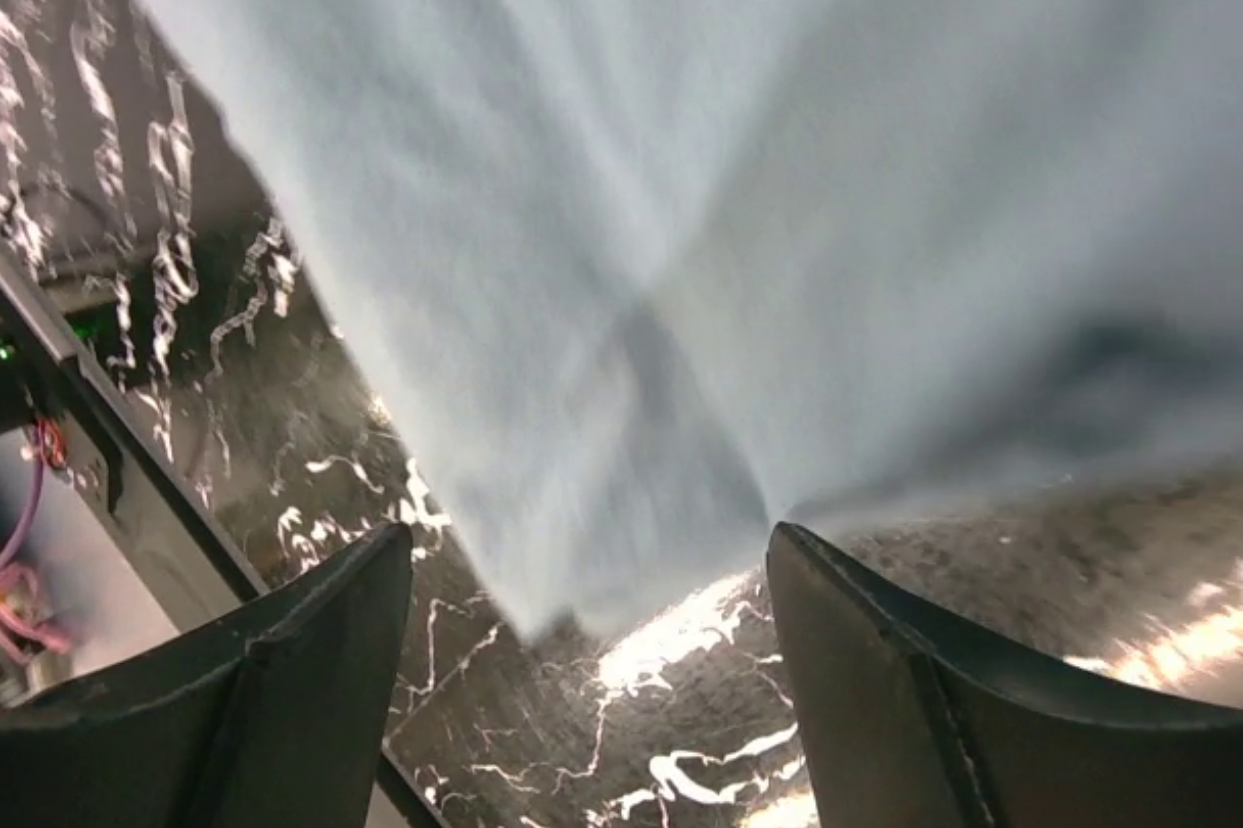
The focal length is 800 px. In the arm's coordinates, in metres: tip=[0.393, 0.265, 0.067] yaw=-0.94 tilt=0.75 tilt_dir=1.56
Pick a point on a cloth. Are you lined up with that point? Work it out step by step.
Cloth: pixel (704, 240)
Where the gripper would land, going straight down: (731, 433)
Offset right in the image ≈ -0.009 m
Offset up in the image ≈ 0.045 m
Image right, in the arm's axes = (cos(yaw), sin(yaw)) = (cos(-0.94), sin(-0.94)) = (0.590, -0.808)
Image up, in the arm's axes = (-sin(yaw), cos(yaw)) = (0.808, 0.590)
Move = offset right × image right + offset up × image up = -0.009 × (0.590, -0.808) + 0.045 × (0.808, 0.590) = (0.031, 0.034) m
New position = tip + move = (0.393, 0.265) + (0.031, 0.034) = (0.424, 0.299) m
Length of the move = √(0.031² + 0.034²) = 0.046 m
Lined up (within 0.02 m)? 0.046 ≥ 0.02, so no
